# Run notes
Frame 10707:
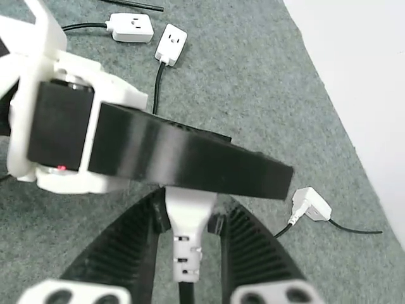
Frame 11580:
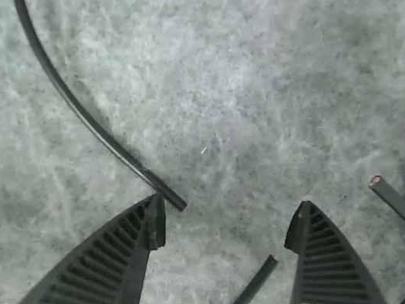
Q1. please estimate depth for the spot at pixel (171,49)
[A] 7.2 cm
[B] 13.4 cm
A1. [B]

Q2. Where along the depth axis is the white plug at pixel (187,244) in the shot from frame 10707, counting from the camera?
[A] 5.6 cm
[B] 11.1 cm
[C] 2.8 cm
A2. [B]

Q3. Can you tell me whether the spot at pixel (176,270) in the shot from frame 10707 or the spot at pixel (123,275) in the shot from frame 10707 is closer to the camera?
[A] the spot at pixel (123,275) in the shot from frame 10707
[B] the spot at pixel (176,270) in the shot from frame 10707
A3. [A]

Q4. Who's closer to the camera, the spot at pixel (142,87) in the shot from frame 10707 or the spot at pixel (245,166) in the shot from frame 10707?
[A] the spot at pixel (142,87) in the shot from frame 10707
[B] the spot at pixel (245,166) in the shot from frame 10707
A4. [B]

